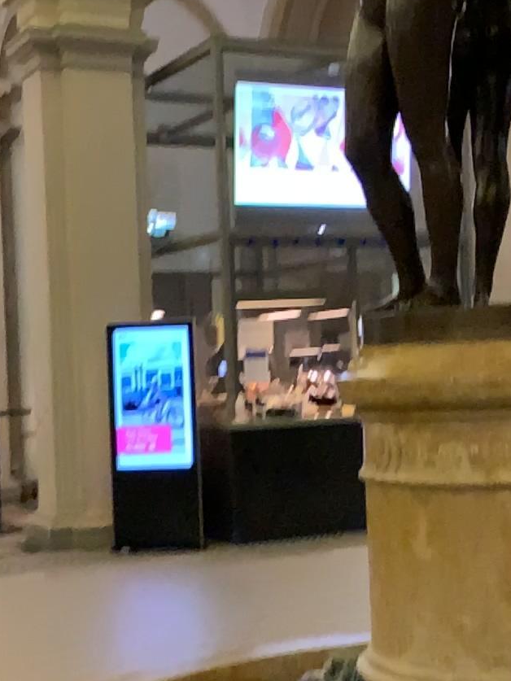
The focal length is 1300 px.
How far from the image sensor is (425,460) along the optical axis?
2049 mm

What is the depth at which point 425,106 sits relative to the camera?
207 cm

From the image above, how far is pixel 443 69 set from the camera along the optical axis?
2058 millimetres

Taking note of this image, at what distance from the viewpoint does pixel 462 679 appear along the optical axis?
200 cm

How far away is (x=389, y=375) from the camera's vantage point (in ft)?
6.74
